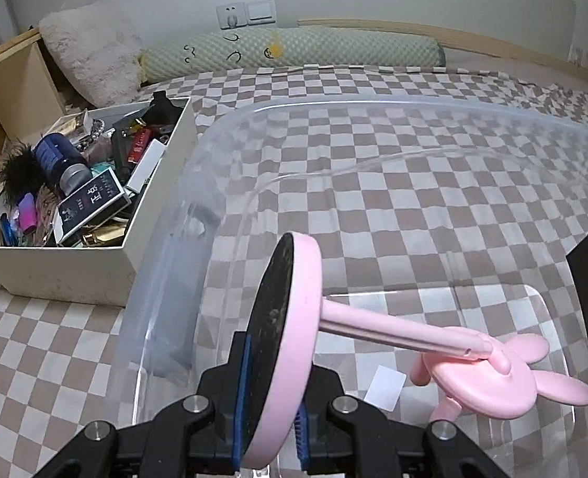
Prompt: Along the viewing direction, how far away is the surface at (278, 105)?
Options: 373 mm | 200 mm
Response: 200 mm

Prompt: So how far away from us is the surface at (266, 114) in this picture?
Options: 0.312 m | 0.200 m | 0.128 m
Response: 0.200 m

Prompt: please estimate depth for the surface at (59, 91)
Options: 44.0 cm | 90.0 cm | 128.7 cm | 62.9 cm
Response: 62.9 cm

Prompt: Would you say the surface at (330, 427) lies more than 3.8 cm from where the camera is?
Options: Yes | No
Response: Yes

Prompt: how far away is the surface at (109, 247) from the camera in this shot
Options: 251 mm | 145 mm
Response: 251 mm

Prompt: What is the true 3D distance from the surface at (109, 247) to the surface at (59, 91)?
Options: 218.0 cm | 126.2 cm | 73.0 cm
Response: 73.0 cm

